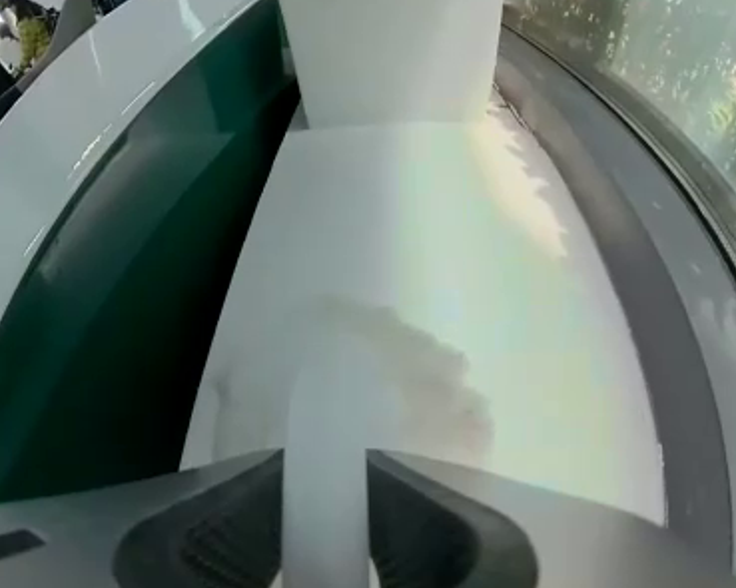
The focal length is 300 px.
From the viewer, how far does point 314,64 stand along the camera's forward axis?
0.242 m

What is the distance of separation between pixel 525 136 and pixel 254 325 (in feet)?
1.047

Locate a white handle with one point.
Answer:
[330,527]

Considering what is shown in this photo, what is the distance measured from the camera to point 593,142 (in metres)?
0.218

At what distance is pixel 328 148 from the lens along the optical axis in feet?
0.903

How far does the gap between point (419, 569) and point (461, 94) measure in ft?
1.153

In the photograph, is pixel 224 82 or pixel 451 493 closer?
pixel 451 493

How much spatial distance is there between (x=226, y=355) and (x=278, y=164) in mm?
195

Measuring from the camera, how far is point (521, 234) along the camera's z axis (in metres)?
0.215

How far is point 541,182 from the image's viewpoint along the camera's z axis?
24.6 centimetres

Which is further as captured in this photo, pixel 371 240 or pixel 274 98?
pixel 274 98

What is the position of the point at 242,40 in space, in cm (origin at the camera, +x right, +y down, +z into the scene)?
(-12.2, -26.4, 24.1)

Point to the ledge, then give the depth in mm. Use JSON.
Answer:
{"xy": [535, 260], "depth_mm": 203}

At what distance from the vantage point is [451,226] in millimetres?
218

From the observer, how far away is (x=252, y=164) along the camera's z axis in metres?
0.322

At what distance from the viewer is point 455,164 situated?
0.256 metres

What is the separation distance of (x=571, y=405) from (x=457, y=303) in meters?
0.089

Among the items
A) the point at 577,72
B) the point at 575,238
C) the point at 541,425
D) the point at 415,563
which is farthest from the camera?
the point at 577,72

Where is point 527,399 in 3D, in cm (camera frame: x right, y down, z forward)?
(8.9, 5.7, 15.5)
